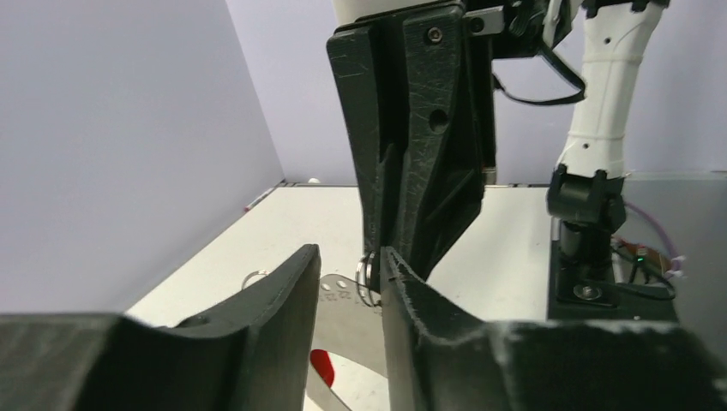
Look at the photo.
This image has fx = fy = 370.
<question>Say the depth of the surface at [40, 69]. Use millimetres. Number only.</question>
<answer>593</answer>
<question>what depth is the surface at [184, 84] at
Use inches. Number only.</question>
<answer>32.5</answer>
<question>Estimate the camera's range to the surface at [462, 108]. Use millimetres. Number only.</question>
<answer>167</answer>
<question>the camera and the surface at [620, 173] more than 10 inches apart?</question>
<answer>Yes</answer>
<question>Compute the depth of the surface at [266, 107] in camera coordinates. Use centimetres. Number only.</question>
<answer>103.9</answer>
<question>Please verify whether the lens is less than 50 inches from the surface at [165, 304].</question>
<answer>Yes</answer>
